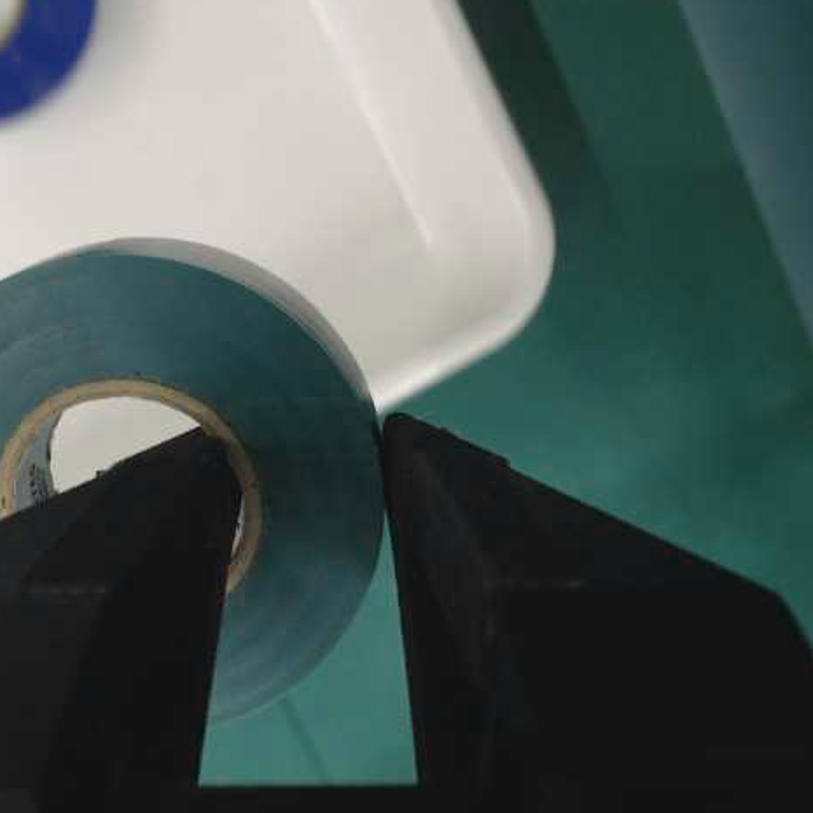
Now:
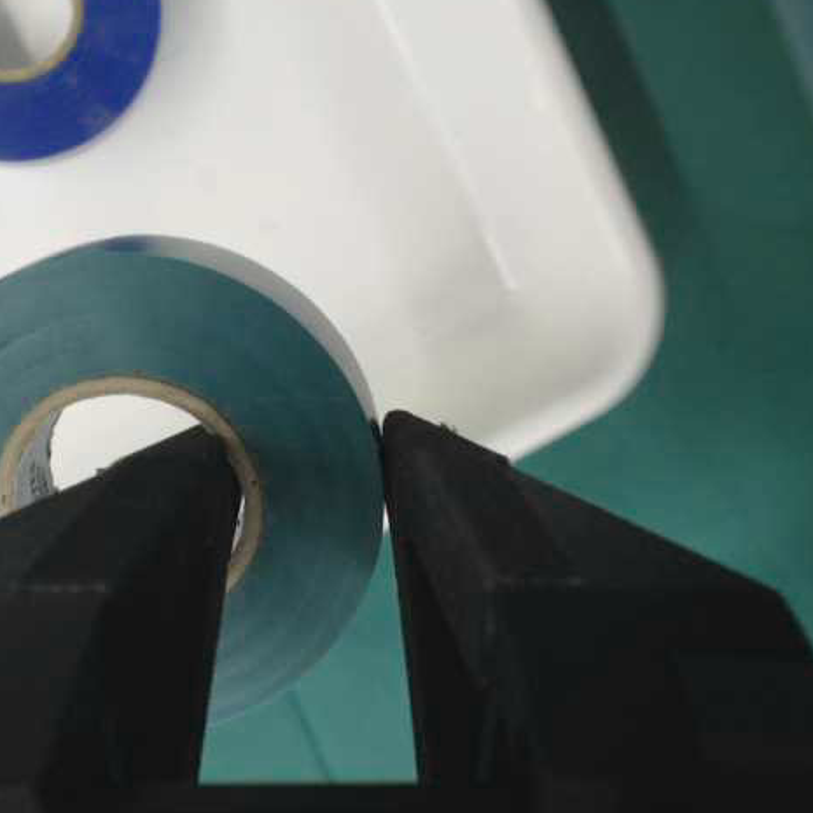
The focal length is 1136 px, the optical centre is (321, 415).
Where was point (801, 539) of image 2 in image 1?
[693, 457]
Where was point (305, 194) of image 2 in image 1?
[234, 155]
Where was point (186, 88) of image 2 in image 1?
[121, 58]
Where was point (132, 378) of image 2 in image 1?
moved
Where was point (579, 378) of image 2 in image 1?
[484, 317]
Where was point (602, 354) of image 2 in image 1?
[504, 294]
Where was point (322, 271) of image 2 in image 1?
[252, 225]
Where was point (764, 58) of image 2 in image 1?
[652, 20]
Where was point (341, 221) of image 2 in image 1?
[268, 178]
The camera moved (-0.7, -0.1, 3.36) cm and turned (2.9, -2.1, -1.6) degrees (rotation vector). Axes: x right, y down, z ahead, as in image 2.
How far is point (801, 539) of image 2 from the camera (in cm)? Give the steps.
In image 1: (693, 457)
Lens distortion: small
Corrected for the turn = (693, 457) rotated by (-2.9, 2.1, 1.6) degrees = (739, 527)
Disparity in x = 739 − 801 = -62 px
Pixels from centre = 739 − 321 = 418 px
Depth = (focal length × move right − pixels from centre × move ahead) / disparity = (1136 × (-0.7) − 418 × 3.36) / (-62) = (-795.2 − 1404.48) / (-62) = -2199.68 / (-62) = 35.5 cm
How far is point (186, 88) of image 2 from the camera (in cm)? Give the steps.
In image 1: (121, 58)
Lens distortion: small
Corrected for the turn = (121, 58) rotated by (-2.9, 2.1, 1.6) degrees = (175, 117)
Disparity in y = 117 − 88 = 29 px
Pixels from centre = 117 − 415 = -298 px
Depth = (focal length × move down − pixels from centre × move ahead) / disparity = (1136 × (-0.1) − (-298) × 3.36) / 29 = (-113.6 − (-1001.28)) / 29 = 887.68 / 29 = 30.6 cm
